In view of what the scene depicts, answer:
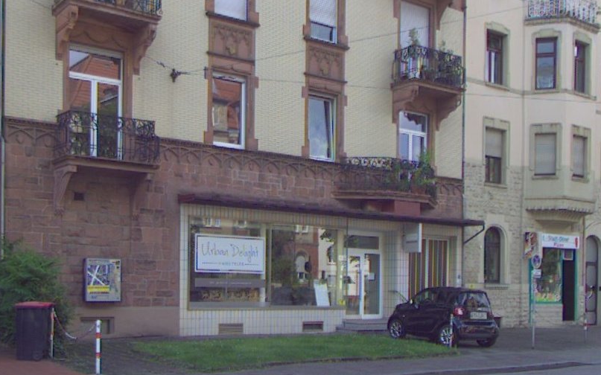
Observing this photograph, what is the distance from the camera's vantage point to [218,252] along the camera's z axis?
20.1 metres

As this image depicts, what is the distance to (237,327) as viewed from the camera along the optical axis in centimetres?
2032

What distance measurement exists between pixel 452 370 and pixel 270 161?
30.0 ft

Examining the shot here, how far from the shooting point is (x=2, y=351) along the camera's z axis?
13236 millimetres

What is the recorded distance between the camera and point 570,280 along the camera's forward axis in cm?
3086

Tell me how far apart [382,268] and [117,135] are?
10.4 meters

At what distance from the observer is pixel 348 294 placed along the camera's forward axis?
2618 cm

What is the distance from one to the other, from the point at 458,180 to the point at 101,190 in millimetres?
13782

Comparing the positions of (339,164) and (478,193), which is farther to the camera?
(478,193)

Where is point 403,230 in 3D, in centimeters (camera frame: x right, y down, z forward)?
(328, 139, 2456)

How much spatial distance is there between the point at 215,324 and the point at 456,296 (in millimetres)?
6467

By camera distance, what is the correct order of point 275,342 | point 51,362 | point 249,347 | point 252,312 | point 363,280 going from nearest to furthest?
point 51,362 → point 249,347 → point 275,342 → point 252,312 → point 363,280

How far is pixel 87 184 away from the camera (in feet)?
58.6

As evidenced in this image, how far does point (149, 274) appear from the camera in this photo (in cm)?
1867

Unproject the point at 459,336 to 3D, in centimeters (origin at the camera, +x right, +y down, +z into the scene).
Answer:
(448, 410, 2129)

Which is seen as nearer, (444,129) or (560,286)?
(444,129)

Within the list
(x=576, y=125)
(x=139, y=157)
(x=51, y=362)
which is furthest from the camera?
(x=576, y=125)

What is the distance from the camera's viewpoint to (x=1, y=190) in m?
16.4

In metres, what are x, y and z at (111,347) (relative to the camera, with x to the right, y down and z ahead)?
(-3.96, 3.19, 14.83)

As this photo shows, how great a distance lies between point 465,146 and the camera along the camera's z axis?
27420mm

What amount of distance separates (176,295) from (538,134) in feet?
54.0

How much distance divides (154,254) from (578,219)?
1957 centimetres
